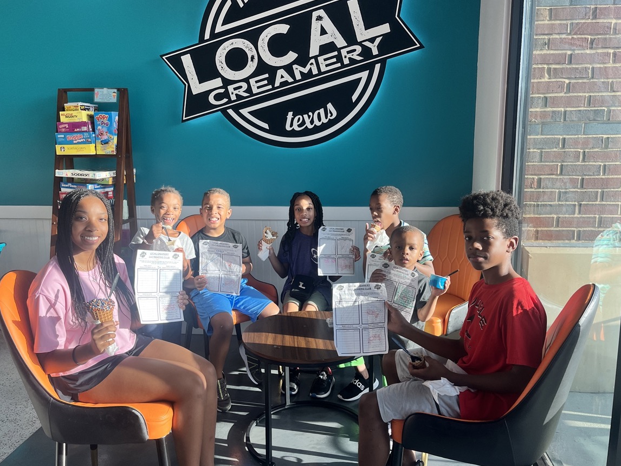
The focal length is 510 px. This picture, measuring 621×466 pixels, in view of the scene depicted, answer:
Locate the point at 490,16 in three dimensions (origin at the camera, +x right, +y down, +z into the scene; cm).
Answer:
(116, -139, 326)

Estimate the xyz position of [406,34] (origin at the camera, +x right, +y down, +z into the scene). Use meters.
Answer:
(0.65, -1.35, 3.49)

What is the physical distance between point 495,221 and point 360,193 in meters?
2.04

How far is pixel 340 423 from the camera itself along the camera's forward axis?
2.62m

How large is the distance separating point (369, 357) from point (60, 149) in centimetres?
264

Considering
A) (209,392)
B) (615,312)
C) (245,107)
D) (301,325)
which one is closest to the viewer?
(615,312)

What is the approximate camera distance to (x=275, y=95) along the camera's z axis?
3.65 meters

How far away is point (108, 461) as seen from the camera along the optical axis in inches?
91.7

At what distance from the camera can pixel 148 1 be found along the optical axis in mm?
3651

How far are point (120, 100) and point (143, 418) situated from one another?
8.38 feet

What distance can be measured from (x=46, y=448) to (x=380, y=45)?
3082mm

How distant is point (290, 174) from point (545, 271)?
6.33ft

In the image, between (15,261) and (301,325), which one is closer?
(301,325)

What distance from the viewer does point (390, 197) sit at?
297cm

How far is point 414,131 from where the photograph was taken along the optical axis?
3.61 meters

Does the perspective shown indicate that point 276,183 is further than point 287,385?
Yes

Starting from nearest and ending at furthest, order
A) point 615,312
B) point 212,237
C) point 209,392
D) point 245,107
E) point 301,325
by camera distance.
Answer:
1. point 615,312
2. point 209,392
3. point 301,325
4. point 212,237
5. point 245,107

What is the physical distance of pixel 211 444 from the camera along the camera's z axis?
2.00m

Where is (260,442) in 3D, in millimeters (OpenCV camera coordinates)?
(-240, 1008, 2460)

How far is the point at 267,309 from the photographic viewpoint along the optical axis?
3.02 metres

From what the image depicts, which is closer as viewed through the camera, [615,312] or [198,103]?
[615,312]

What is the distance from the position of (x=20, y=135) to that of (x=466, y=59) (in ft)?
10.9

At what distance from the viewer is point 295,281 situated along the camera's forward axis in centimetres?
315
